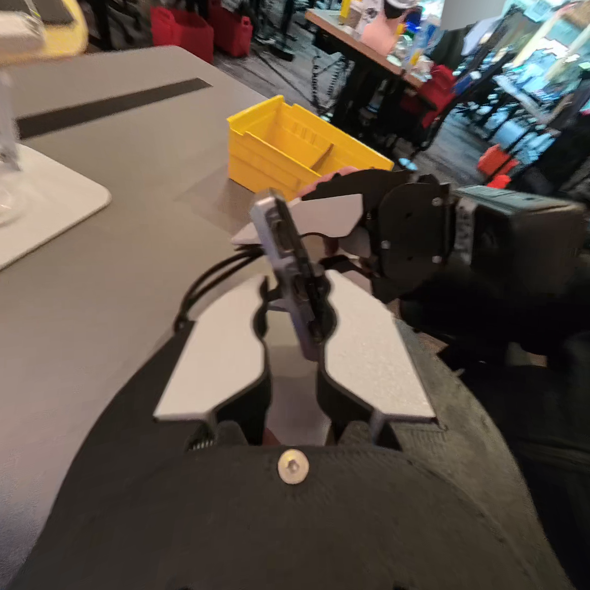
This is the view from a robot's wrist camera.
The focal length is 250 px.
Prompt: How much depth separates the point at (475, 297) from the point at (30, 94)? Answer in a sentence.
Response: The depth offset of the point at (30, 94) relative to the point at (475, 297) is 12.9 cm.

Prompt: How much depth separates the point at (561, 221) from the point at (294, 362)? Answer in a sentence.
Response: The depth offset of the point at (294, 362) relative to the point at (561, 221) is 23.2 cm.

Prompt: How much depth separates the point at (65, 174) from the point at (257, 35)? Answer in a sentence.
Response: The depth offset of the point at (257, 35) relative to the point at (65, 174) is 285.0 cm.

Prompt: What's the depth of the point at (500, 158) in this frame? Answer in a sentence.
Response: Measured from the camera, the point at (500, 158) is 352.9 cm away.

